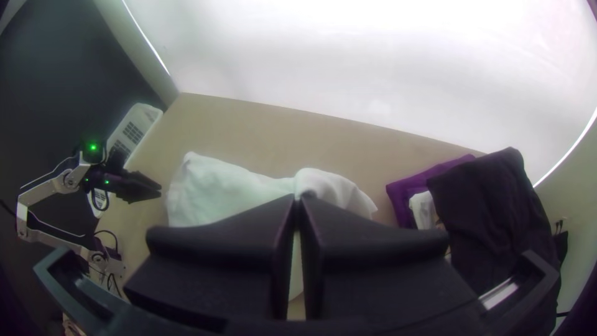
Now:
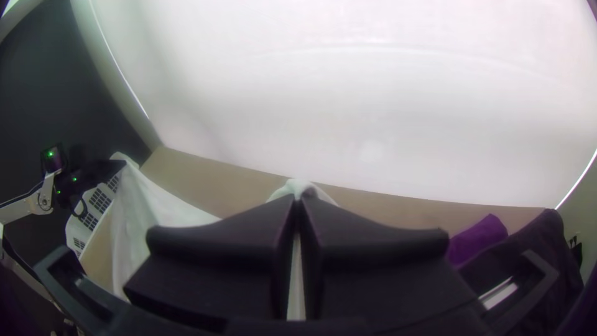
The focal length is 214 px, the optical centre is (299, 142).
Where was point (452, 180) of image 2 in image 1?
[442, 125]
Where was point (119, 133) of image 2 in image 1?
[134, 88]
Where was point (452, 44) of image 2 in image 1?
[441, 11]
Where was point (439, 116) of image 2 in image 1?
[430, 67]
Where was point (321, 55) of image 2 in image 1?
[335, 12]
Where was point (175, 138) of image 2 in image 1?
[195, 85]
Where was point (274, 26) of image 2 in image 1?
out of view
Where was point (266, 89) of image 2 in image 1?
[288, 37]
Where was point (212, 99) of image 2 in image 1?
[237, 47]
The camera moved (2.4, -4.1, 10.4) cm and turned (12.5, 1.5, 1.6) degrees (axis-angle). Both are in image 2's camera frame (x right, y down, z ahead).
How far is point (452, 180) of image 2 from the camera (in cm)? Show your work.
Same point in image 1: (442, 125)
Lens distortion: too large to triangulate
Estimated depth: about 41.6 cm
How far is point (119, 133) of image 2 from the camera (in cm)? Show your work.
Same point in image 1: (134, 88)
Lens distortion: too large to triangulate
Estimated depth: about 122.7 cm
